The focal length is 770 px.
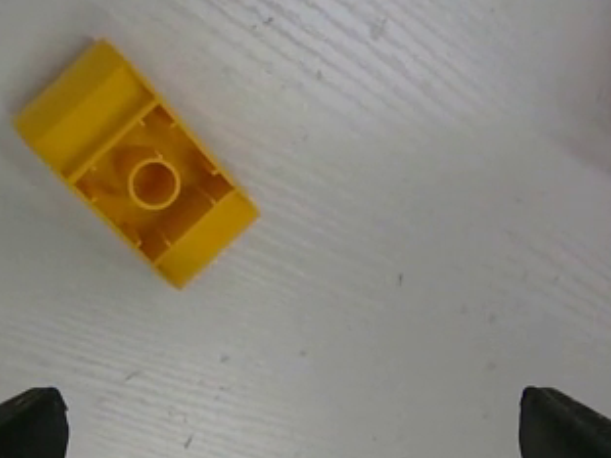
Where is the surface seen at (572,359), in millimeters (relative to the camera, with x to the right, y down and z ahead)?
(106, 52, 298)

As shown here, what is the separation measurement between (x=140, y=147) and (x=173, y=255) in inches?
1.13

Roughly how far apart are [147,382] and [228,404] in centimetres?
2.8

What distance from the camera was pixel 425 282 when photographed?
261 mm

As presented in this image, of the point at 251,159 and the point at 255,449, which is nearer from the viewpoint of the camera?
the point at 251,159

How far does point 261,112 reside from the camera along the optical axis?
224 mm

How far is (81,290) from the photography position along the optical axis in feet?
0.714

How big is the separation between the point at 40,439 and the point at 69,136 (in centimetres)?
7.9

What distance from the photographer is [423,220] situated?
0.254 meters

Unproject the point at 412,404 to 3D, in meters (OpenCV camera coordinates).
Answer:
(0.039, 0.064, 0.273)

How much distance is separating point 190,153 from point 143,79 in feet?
0.071

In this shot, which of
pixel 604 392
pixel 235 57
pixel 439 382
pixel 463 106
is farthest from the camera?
pixel 604 392

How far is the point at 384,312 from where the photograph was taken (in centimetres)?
25.8

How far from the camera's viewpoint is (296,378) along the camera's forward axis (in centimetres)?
25.2

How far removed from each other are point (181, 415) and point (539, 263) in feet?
0.455

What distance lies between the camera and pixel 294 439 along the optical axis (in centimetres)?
25.9

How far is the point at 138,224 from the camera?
200mm

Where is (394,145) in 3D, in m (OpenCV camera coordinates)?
(0.028, -0.025, 0.243)

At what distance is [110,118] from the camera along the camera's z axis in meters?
0.190

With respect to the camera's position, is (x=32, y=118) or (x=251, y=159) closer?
(x=32, y=118)

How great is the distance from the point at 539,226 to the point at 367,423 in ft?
0.306

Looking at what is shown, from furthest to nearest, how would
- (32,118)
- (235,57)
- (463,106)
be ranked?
1. (463,106)
2. (235,57)
3. (32,118)
